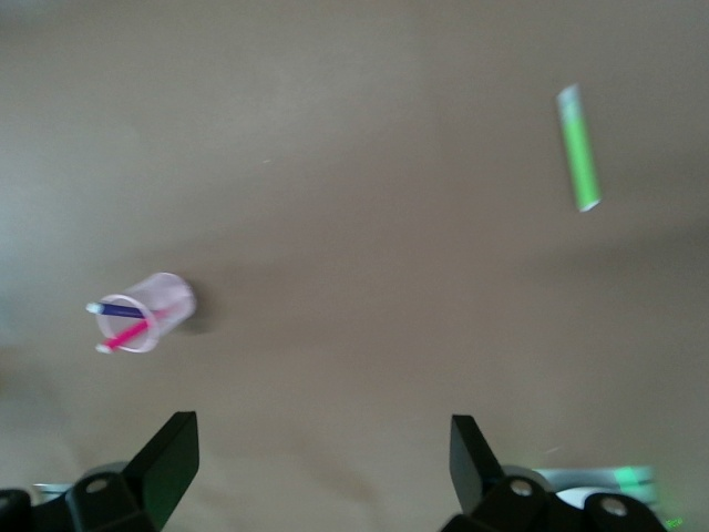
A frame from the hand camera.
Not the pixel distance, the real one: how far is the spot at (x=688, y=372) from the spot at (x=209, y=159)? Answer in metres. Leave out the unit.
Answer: 0.676
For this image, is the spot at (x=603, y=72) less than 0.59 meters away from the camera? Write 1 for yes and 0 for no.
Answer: 1
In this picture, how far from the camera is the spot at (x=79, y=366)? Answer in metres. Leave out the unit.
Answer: 0.803
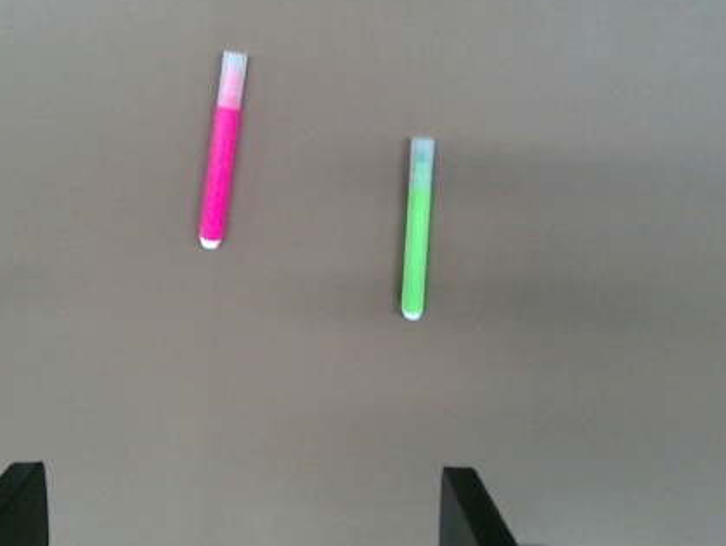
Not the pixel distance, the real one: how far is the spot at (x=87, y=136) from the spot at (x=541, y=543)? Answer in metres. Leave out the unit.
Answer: 0.492
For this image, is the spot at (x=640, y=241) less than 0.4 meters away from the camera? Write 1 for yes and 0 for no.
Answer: 0
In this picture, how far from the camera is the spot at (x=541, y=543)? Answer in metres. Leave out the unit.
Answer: 0.595
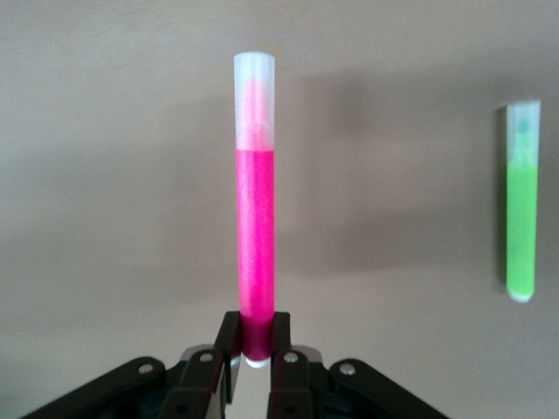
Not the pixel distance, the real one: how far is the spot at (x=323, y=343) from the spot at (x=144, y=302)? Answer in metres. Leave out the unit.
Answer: 0.144
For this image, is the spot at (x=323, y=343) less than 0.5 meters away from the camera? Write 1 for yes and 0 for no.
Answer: 1
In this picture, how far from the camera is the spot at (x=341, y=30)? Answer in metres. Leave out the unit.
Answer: 0.182
